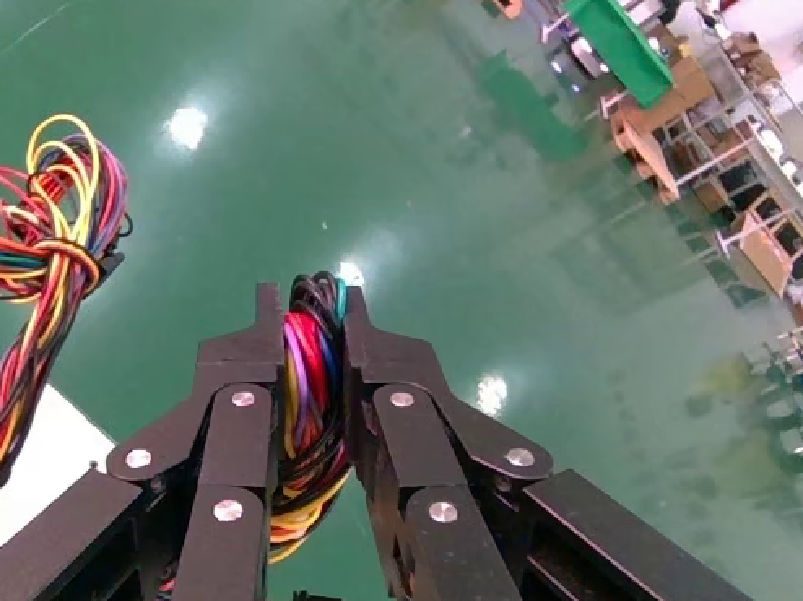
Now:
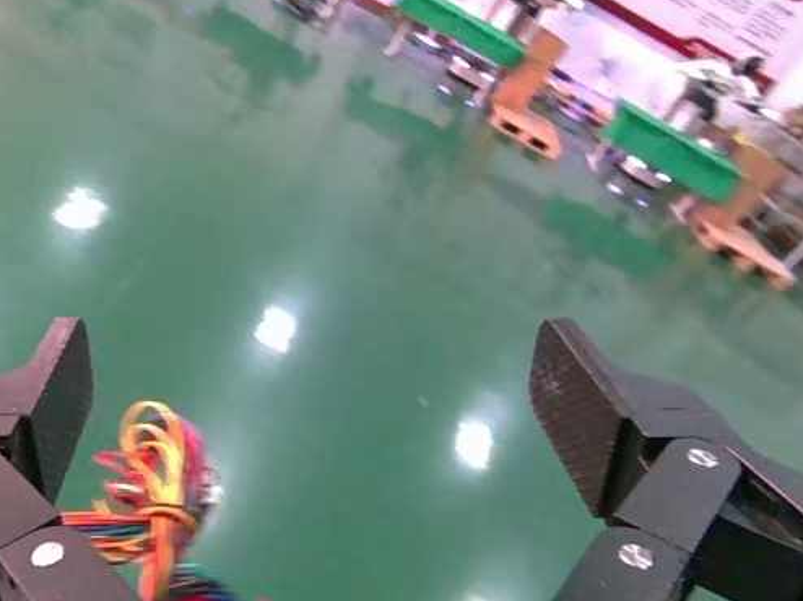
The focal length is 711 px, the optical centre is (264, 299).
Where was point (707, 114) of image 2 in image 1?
[666, 15]
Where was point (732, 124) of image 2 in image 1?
[683, 32]
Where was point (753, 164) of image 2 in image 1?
[687, 78]
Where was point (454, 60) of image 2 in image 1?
out of view
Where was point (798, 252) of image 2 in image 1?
[691, 173]
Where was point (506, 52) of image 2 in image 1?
out of view
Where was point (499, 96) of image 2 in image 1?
out of view
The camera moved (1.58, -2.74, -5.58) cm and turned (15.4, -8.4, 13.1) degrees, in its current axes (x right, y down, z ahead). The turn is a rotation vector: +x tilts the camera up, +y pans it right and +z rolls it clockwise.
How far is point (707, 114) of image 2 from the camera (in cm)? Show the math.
Match in image 1: (666, 15)
Lens distortion: small
With the camera's turn undone = (666, 15) rotated by (-15.4, 8.4, -13.1) degrees = (716, 110)
Shift in x = 716 − 707 = 9 px, too small to triangulate
Depth by eye ≈ 505.0 cm
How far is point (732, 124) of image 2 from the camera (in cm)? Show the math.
Match in image 1: (683, 32)
Lens distortion: small
With the camera's turn undone = (683, 32) rotated by (-15.4, 8.4, -13.1) degrees = (740, 120)
Shift in x = 740 − 732 = 8 px, too small to triangulate
Depth by eye ≈ 504.4 cm
